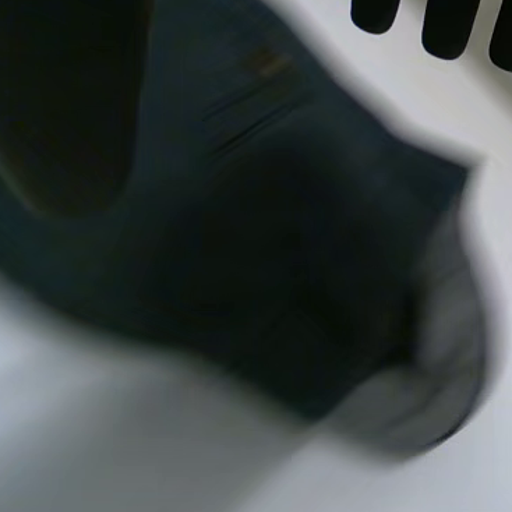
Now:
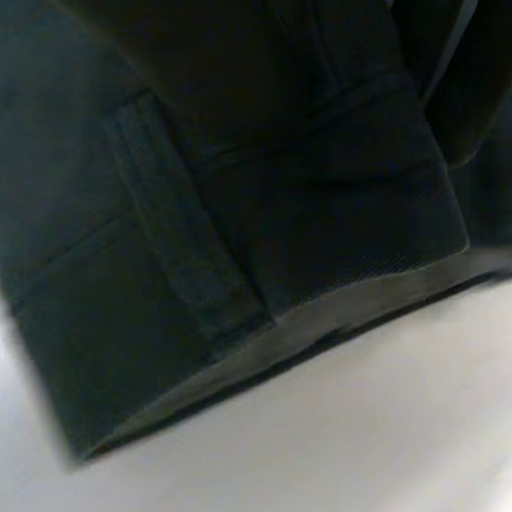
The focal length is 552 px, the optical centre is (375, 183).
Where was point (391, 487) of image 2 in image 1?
out of view
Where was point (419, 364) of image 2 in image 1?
out of view
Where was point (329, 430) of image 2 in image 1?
out of view
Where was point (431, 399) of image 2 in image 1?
out of view
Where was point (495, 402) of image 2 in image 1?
out of view
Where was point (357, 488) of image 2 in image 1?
out of view
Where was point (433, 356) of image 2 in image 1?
out of view
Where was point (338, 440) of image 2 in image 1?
out of view
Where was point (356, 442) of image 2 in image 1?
out of view
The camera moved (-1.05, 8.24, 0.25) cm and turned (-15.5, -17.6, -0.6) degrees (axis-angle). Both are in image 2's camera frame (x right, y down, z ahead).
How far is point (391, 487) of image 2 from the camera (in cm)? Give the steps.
In image 1: out of view, so can't triangulate
Depth by eye ≈ 27.7 cm
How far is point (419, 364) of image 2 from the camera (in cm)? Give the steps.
In image 1: out of view, so can't triangulate
Depth by eye ≈ 29.9 cm
